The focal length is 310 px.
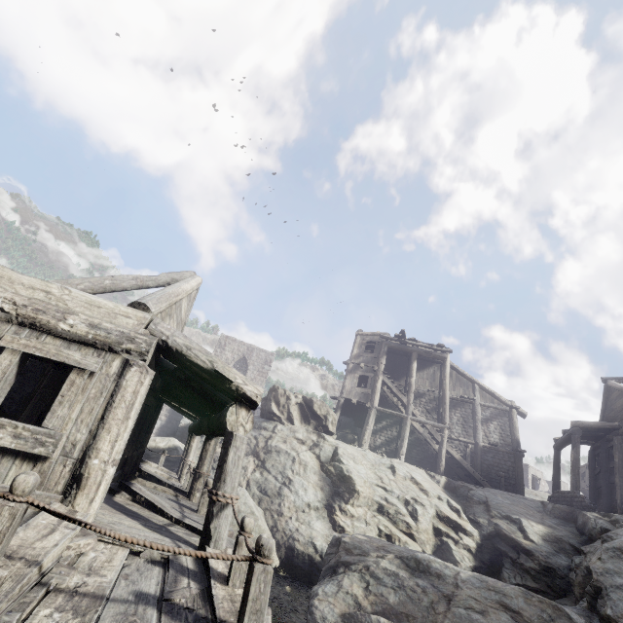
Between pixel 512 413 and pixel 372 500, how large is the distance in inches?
562

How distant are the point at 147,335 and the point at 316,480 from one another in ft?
38.3

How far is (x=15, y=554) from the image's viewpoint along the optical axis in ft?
9.55

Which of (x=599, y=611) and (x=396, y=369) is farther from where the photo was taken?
(x=396, y=369)

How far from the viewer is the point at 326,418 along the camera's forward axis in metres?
17.4

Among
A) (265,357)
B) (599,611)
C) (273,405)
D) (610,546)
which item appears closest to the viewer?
(599,611)

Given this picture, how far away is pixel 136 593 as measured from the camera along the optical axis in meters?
3.32

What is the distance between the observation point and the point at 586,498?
14000 mm

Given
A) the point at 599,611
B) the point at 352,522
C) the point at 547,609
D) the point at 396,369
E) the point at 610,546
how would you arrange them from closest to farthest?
the point at 547,609 < the point at 599,611 < the point at 610,546 < the point at 352,522 < the point at 396,369

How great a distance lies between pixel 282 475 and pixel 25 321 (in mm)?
12500

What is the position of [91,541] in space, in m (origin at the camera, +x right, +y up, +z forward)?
(-2.65, -2.78, 3.77)

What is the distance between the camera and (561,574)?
11.6 meters

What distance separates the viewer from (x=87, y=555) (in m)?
3.80

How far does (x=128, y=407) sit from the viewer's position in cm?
490

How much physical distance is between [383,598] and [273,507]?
7.68 m

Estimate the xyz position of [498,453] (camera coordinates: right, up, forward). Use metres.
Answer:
(12.60, -9.53, 20.95)

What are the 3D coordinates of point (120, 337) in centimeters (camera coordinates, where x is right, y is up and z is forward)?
(-321, -43, 522)

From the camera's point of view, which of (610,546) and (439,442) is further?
(439,442)

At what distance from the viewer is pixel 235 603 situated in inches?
133

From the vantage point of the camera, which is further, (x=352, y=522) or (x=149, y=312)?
(x=352, y=522)

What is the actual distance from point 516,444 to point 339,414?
12.0 m

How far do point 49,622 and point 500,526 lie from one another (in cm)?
1707

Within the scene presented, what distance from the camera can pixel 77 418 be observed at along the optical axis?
4676 mm
